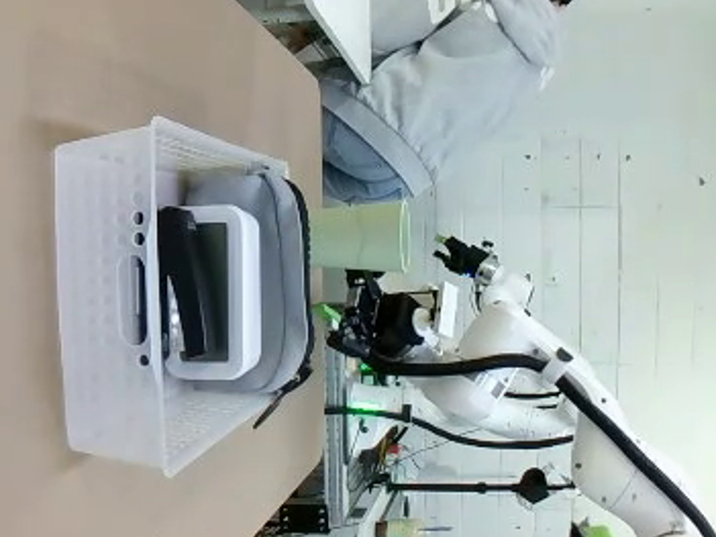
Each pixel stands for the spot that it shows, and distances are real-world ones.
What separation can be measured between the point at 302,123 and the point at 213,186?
0.442 meters

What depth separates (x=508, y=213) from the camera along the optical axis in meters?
3.582

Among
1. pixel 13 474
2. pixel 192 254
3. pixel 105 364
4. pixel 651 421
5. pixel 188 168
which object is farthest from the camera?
pixel 651 421

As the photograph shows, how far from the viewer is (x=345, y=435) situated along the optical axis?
85.80 inches

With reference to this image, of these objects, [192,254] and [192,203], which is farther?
[192,203]

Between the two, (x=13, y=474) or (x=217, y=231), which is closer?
(x=13, y=474)

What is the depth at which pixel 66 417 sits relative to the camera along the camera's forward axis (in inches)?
17.06

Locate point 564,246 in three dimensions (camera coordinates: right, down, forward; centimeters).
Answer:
(100.3, -11.8, 351.6)

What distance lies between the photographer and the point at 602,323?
346.7 centimetres

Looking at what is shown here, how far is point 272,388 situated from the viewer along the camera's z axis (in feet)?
1.978

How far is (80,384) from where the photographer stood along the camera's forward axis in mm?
428

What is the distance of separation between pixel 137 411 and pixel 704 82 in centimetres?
360.0

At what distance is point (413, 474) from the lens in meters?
3.178

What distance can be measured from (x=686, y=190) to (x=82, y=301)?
345.0cm

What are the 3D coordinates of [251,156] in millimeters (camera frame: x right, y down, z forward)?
(-83, -89, 575)

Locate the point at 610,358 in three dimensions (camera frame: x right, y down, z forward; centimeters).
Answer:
(123.8, 42.0, 345.7)

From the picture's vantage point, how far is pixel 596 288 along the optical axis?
347.5 centimetres

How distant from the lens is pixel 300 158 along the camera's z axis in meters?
1.006

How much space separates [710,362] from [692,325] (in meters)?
0.204

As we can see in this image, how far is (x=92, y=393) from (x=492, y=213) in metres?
3.298

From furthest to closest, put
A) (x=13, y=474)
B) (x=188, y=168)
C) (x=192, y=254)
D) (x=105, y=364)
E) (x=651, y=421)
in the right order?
(x=651, y=421) > (x=188, y=168) > (x=192, y=254) > (x=105, y=364) > (x=13, y=474)

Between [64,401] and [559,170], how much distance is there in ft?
10.982

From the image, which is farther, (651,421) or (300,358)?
(651,421)
